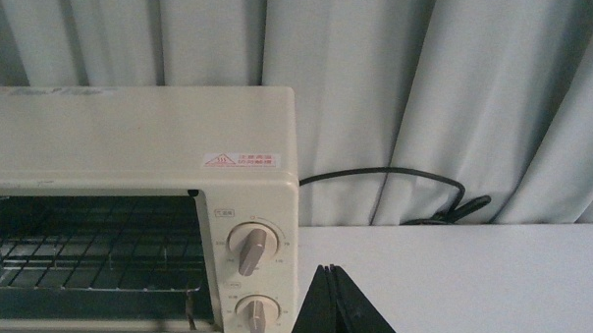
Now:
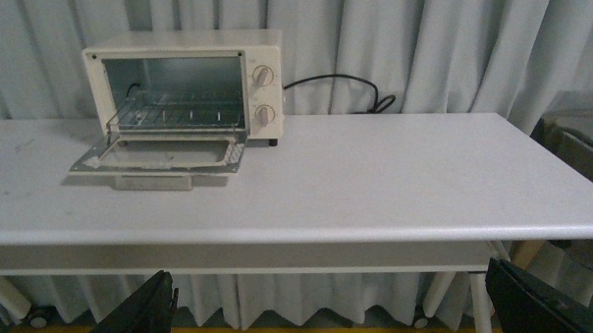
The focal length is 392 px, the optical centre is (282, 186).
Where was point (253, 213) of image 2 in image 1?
hidden
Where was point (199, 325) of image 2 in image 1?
out of view
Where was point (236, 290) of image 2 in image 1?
hidden
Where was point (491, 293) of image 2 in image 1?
on the gripper
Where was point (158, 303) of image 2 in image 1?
on the gripper
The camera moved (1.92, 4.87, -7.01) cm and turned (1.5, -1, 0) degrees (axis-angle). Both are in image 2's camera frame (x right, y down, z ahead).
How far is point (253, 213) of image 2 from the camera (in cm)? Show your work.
Match in image 1: hidden, so can't triangulate
Estimated depth ~ 57.9 cm
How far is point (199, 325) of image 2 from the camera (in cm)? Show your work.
Match in image 1: out of view, so can't triangulate
Estimated depth ~ 121.8 cm
